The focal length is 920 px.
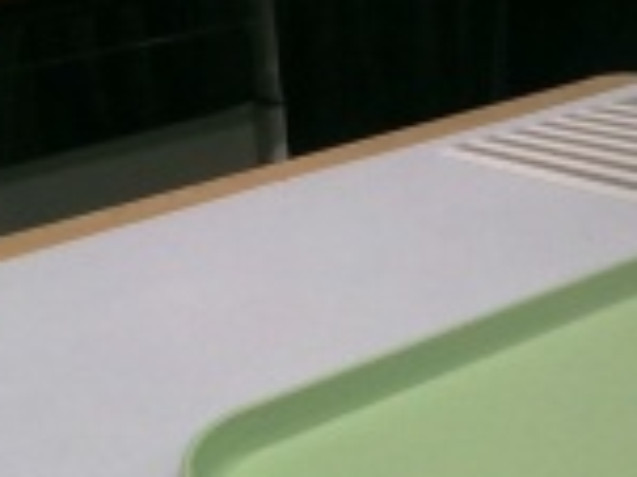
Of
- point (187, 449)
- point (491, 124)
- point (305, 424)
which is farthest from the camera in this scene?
point (491, 124)

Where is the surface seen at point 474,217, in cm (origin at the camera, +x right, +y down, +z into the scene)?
(7.5, -1.0, 47.9)

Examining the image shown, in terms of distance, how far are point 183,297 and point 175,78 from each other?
176.7 cm

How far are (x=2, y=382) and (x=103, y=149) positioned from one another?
156.0cm

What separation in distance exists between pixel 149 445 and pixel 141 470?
1.5 centimetres

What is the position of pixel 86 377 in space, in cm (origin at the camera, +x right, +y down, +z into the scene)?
(-9.0, 5.4, 34.4)

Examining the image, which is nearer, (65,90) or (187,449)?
(187,449)

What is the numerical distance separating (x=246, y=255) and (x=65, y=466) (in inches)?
7.25

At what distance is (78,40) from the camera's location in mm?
1982

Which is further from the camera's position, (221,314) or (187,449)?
(221,314)

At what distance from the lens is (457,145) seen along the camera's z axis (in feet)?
1.960

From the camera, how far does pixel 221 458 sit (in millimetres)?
276

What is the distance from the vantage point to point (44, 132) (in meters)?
1.997

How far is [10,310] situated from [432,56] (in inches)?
81.90

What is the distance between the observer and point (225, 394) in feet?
1.078

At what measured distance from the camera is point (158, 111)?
2113 millimetres

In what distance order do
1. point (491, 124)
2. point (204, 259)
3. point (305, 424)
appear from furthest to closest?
point (491, 124), point (204, 259), point (305, 424)

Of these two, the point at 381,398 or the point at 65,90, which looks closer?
the point at 381,398

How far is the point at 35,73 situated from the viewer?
1.956m

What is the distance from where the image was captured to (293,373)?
339 mm

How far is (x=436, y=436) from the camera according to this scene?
0.948 ft

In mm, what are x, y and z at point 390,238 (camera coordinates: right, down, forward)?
(33, 1, 459)

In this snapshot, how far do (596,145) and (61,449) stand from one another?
15.15 inches
